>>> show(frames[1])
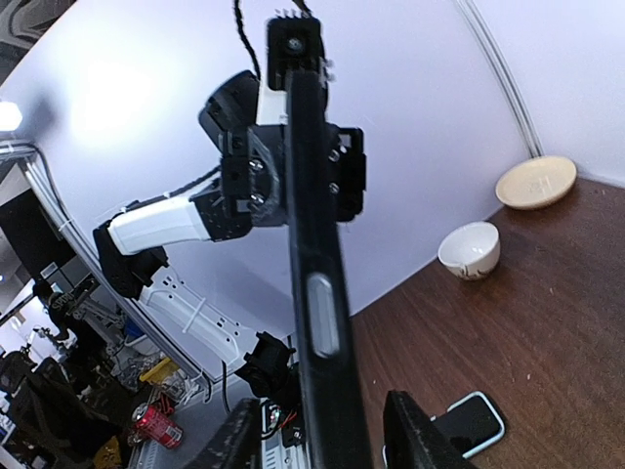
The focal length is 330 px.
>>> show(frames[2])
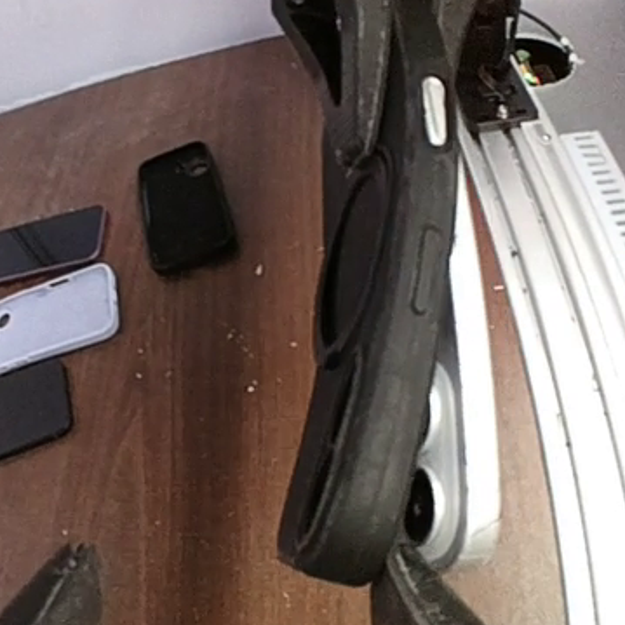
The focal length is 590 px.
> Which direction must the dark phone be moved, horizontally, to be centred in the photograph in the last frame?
Right.
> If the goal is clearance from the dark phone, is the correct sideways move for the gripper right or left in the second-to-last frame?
Left.
